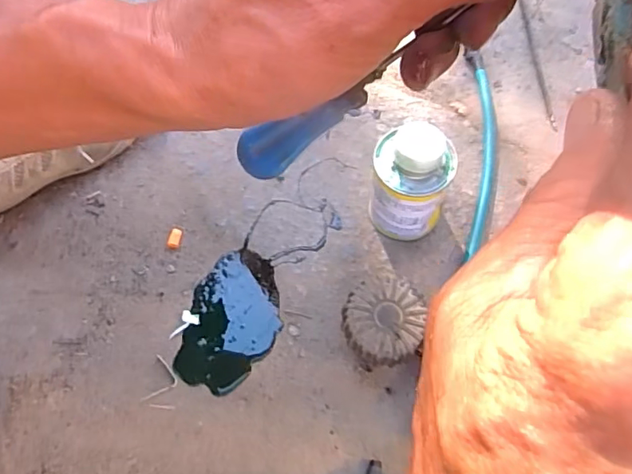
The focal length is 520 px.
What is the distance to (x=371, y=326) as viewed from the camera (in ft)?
1.35

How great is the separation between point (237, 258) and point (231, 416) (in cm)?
14.3

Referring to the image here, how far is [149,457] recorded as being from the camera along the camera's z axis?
0.41 meters

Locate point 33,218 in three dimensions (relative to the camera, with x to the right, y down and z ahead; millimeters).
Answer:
(-286, -19, 523)

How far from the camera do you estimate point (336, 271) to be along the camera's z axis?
474 mm

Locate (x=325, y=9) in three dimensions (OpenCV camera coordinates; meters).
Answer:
(0.003, -0.061, 0.139)

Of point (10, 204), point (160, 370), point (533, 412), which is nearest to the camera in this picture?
point (533, 412)

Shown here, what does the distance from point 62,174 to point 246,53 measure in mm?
439

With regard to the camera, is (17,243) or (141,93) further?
(17,243)

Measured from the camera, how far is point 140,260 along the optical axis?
500 mm

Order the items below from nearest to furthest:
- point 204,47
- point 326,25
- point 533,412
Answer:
point 533,412
point 326,25
point 204,47

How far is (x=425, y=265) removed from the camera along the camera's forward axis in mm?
468

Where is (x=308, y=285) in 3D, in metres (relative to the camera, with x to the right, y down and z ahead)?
(-0.007, 0.044, 0.471)

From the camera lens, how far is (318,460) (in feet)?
1.33

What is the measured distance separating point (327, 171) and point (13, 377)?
0.34 metres

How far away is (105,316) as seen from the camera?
47.4 cm

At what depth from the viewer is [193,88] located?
169 mm

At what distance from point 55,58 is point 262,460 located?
0.34m

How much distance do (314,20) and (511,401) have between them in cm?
10.8

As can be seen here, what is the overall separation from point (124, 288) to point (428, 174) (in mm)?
296

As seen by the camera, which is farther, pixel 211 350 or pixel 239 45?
pixel 211 350

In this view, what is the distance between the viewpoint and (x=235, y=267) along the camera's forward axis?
1.597 feet

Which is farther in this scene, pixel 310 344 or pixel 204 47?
pixel 310 344
